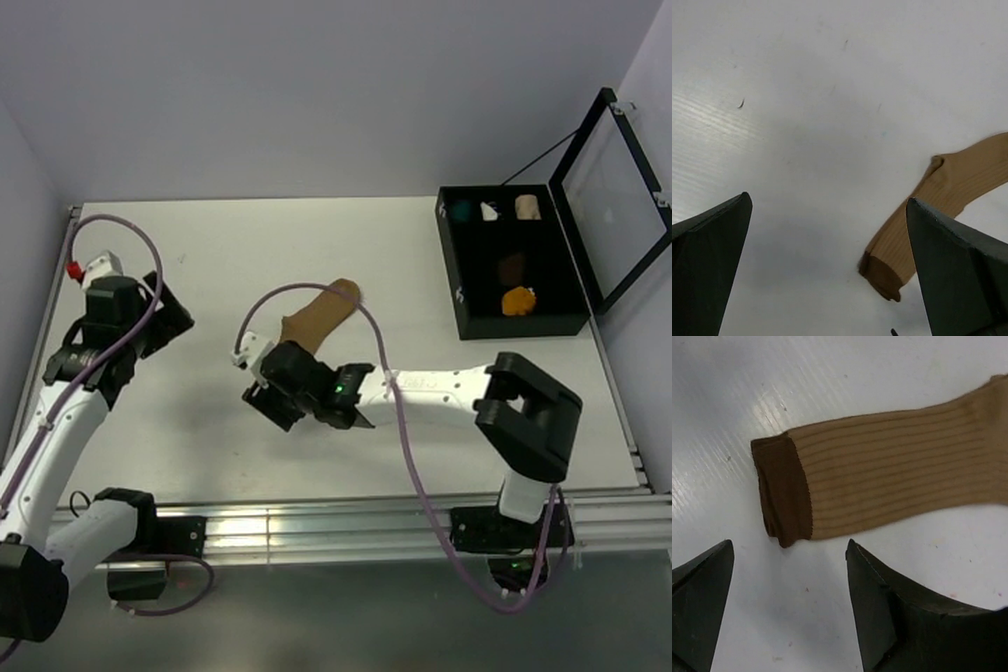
Gripper pointing at the tan sock near (904, 466) with under 4 cm of offset from its axis? Return a boolean. -> false
How far does the tan sock near (904, 466) lie from the point of view of this shot? Tell me briefly. -> The tan sock near (904, 466) appears at a camera distance of 20.8 cm.
